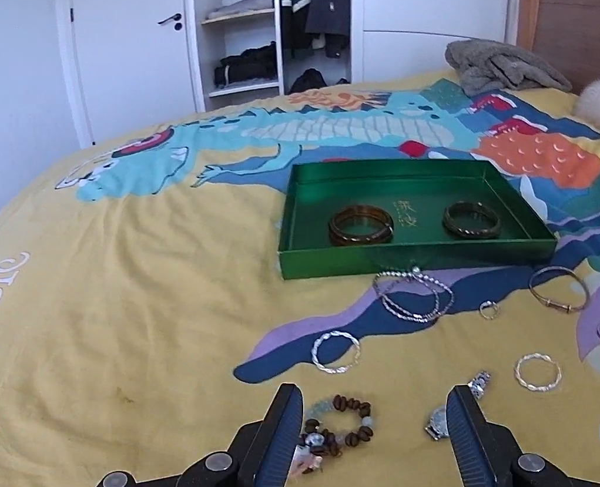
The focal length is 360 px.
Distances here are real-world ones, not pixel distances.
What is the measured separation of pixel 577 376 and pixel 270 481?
27.6 centimetres

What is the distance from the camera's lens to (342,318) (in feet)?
1.02

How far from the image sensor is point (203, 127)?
36.38 inches

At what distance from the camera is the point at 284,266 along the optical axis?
0.35m

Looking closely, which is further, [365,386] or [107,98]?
[107,98]

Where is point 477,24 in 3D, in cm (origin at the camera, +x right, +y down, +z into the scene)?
(74.9, -107.6, 133.2)

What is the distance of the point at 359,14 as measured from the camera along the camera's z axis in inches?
53.80

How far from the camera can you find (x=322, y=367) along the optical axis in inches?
10.73

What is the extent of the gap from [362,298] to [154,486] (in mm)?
275

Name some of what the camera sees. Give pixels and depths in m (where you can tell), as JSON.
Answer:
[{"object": "thin bangle", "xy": [559, 290]}, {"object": "twisted silver bangle", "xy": [335, 351]}, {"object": "green tray", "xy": [414, 255], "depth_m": 0.343}, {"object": "watch", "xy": [439, 422]}, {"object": "beaded bracelet", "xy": [342, 429]}, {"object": "grey cloth", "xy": [500, 64], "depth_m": 0.761}]

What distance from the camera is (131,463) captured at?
0.22 metres

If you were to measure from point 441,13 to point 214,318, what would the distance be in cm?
165.7

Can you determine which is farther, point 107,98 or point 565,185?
point 107,98

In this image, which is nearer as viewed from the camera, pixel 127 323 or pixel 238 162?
pixel 127 323

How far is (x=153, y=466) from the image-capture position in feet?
0.71

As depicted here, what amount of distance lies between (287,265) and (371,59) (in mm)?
1457

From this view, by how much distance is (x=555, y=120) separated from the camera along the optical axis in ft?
1.86

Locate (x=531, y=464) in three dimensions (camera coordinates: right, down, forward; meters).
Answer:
(0.050, 0.049, 0.057)
